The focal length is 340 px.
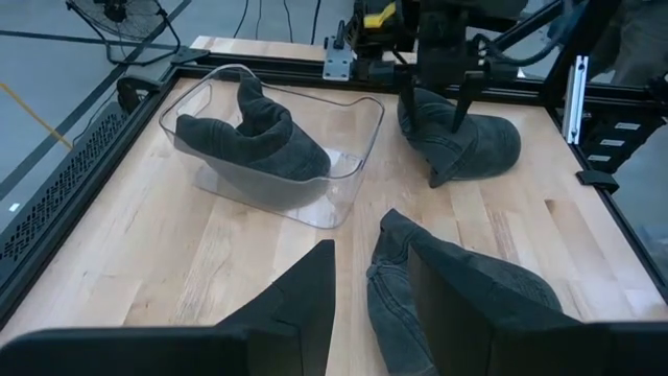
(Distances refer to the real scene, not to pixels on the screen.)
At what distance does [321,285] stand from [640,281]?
511 mm

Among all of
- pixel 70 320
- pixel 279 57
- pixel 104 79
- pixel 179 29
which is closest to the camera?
pixel 70 320

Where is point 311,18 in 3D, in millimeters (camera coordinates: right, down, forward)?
(-213, -1454, 2825)

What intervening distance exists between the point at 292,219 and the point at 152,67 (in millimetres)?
2371

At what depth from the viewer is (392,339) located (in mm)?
319

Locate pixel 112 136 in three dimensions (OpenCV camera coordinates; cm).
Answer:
(-35.1, -8.6, 52.3)

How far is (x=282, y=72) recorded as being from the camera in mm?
669

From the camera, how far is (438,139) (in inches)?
18.72

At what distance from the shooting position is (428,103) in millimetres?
496

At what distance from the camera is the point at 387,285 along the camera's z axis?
1.133 ft

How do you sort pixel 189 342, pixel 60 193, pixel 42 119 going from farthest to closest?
1. pixel 42 119
2. pixel 60 193
3. pixel 189 342

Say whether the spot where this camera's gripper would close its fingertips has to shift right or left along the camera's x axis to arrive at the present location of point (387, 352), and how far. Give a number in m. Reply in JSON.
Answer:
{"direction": "right", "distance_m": 0.038}

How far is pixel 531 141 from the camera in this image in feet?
1.934

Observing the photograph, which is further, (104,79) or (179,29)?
(179,29)

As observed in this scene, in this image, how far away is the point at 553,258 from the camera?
427mm

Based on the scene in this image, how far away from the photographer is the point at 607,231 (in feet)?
1.514

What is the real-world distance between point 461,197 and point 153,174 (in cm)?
44.4

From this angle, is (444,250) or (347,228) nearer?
(444,250)

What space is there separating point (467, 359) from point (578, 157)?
25.06 inches

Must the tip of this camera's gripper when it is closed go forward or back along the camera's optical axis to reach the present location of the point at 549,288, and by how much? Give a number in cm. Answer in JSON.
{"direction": "forward", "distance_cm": 23.5}

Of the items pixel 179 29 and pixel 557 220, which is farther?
pixel 179 29

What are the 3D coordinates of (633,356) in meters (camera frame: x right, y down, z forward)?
(0.031, 0.017, 0.035)

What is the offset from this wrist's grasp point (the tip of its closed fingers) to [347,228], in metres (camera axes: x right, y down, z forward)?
(0.003, 0.029, 0.331)

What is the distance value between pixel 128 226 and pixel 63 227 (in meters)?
0.070

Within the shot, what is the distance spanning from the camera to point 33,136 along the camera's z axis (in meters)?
1.774

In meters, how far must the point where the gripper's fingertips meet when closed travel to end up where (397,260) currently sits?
0.275

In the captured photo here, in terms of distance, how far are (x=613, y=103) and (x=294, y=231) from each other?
0.676 meters
